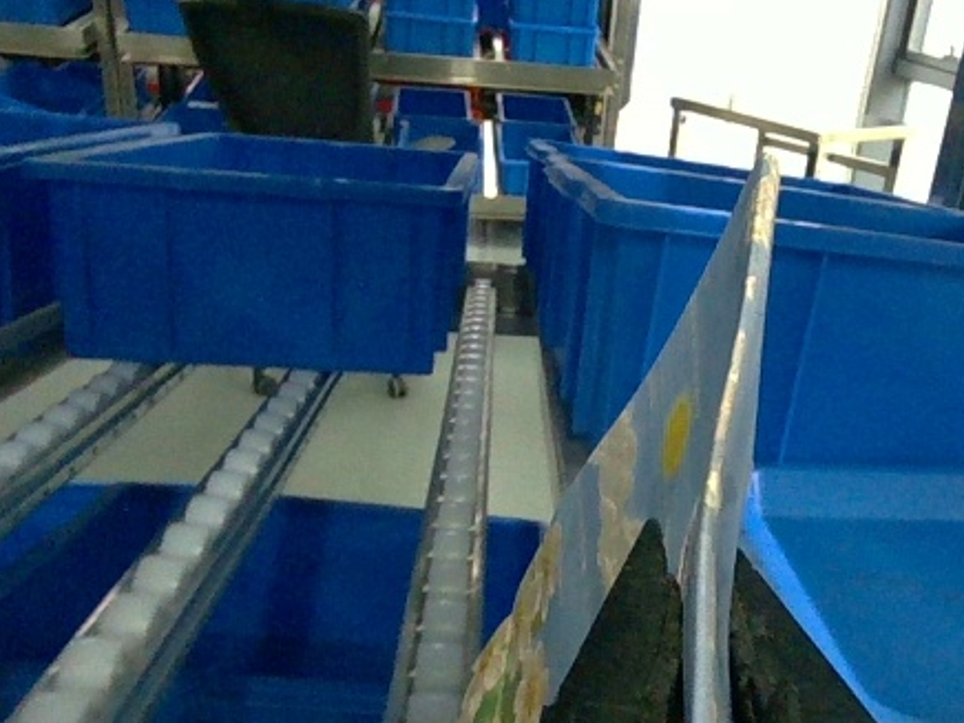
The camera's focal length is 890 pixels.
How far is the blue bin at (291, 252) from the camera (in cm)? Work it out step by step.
True span ≈ 31.3 cm
Edge pixels: (57, 242), (463, 261)
Apparent span = sqrt((463 - 57)^2 + (261 - 242)^2) = 406 px
Distance = focal length * true span / apparent span = 890 * 31.3 / 406 = 68.6 cm
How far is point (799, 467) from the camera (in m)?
0.541
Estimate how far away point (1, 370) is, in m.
0.718
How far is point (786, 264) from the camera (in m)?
0.491
